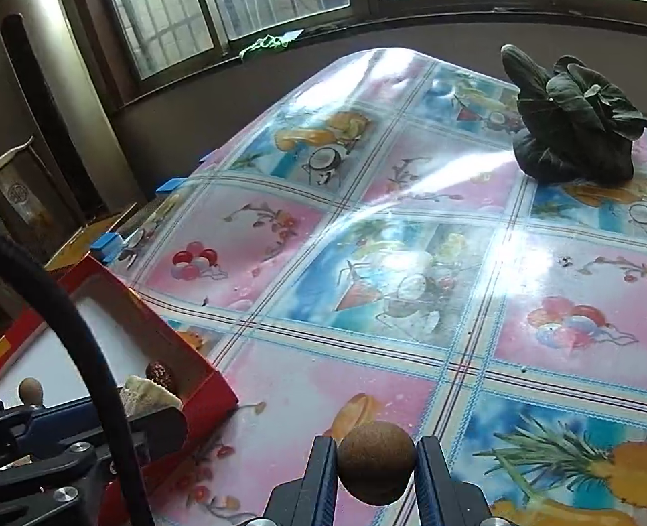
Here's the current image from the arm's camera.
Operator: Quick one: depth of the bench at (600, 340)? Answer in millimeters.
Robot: The camera is 184 mm from the bench at (600, 340).
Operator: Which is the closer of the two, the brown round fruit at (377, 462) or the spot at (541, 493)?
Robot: The nearer one is the brown round fruit at (377, 462).
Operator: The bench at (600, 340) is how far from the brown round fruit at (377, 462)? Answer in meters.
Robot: ~0.160 m
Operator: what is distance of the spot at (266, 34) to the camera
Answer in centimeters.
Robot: About 145.3 cm from the camera.
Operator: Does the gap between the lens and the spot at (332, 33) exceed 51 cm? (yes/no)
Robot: Yes
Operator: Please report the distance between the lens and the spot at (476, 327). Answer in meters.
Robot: It's roughly 0.218 m from the lens.
